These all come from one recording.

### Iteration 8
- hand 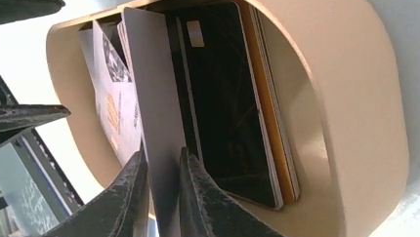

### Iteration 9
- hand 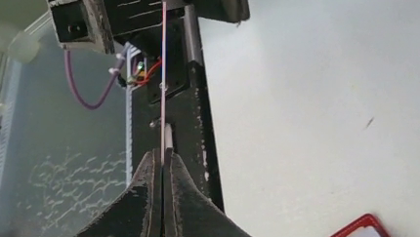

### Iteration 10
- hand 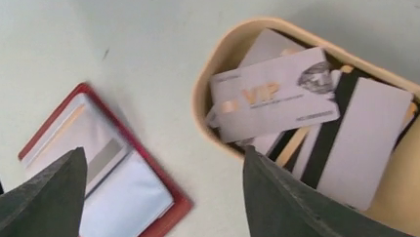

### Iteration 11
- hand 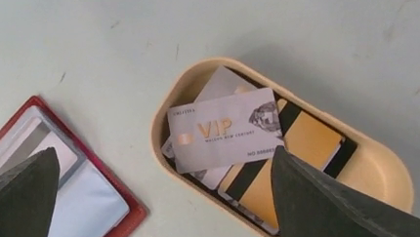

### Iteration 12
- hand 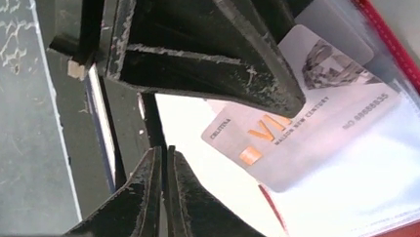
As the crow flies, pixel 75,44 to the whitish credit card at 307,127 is 11.6 centimetres.
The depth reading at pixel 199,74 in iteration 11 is 33.9 centimetres.
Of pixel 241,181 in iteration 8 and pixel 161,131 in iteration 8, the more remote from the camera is pixel 241,181 in iteration 8.
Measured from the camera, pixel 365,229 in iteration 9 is 35.9 centimetres away.
